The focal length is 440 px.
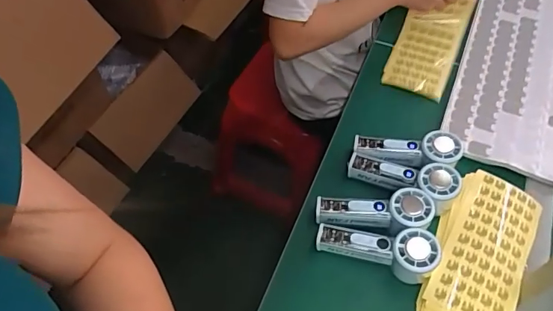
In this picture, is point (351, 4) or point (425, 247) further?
point (351, 4)

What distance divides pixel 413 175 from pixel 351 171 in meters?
0.088

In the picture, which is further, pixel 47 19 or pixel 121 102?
pixel 121 102

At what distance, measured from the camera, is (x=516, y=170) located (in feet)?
2.200

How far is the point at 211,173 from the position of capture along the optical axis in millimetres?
1583

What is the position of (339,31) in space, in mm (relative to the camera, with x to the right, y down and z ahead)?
(106, -208, 746)

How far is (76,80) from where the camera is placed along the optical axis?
3.282 ft

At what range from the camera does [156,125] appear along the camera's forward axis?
1.309 m

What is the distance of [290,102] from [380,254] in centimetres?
50.2

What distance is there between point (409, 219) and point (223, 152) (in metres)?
1.072

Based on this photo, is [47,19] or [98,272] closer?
[98,272]

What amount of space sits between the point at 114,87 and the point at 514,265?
1208 mm

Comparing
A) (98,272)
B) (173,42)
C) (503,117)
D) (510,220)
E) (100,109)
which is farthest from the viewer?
(173,42)

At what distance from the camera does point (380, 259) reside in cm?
58.5

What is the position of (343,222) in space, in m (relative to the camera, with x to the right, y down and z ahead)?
(0.093, 0.093, 0.613)

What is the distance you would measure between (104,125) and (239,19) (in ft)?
2.259

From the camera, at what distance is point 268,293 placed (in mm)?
589

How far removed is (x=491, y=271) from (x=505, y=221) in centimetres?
8.2

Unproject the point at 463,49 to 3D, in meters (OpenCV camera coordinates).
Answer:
(0.342, -0.193, 0.809)

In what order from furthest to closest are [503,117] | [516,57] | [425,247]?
[516,57] → [503,117] → [425,247]

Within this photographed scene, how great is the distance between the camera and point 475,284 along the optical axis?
561mm

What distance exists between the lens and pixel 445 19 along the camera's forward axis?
807 millimetres

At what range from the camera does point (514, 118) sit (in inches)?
28.30
